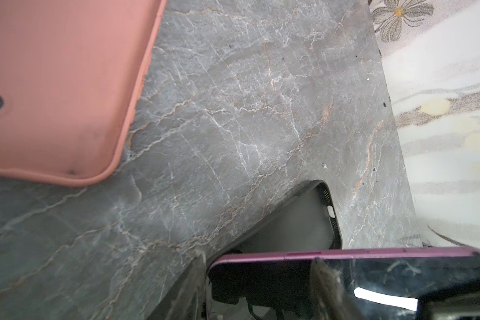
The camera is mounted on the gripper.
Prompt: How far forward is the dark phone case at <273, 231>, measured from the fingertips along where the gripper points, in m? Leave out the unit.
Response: 0.045

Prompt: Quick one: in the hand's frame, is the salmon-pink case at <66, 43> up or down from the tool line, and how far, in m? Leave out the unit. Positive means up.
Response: 0.092

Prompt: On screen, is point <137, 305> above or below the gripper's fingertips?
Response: below

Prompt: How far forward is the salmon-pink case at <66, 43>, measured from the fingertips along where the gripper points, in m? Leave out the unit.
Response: 0.037

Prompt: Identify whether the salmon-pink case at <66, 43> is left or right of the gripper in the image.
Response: left

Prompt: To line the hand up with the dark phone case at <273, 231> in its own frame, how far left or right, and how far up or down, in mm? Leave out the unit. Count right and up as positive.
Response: (13, -26)

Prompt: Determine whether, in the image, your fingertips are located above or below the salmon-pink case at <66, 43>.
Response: below

